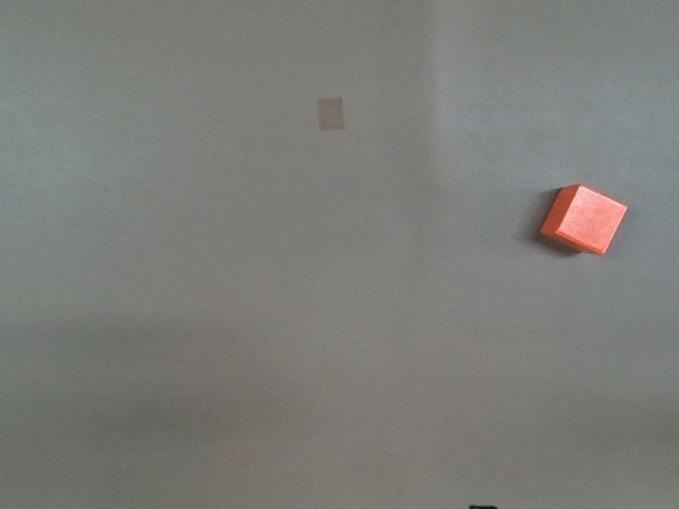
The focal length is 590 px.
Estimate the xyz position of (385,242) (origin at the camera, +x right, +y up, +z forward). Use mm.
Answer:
(45, 11, 584)

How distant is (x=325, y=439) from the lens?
1.950ft

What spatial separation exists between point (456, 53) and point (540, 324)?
0.28 meters

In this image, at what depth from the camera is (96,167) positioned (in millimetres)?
585

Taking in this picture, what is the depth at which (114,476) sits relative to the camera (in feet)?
1.97

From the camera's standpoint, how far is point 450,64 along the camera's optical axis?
1.884ft

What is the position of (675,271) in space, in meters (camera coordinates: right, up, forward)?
(0.331, -0.017, 0.581)

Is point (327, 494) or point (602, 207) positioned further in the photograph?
point (327, 494)

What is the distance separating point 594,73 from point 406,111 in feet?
0.60

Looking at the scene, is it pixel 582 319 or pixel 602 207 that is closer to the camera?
pixel 602 207

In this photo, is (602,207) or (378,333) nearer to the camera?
(602,207)

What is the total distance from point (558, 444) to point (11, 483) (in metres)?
0.58

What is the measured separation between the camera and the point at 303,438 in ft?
1.95

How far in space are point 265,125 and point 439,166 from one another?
174 millimetres

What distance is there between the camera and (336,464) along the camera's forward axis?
1.955 ft

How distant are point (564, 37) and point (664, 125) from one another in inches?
5.06

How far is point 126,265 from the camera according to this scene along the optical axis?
1.932 feet

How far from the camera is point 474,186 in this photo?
0.58 meters

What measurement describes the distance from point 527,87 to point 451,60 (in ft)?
0.25

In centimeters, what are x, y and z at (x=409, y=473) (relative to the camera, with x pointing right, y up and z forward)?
(7.2, -22.7, 59.5)

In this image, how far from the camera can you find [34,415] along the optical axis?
598mm
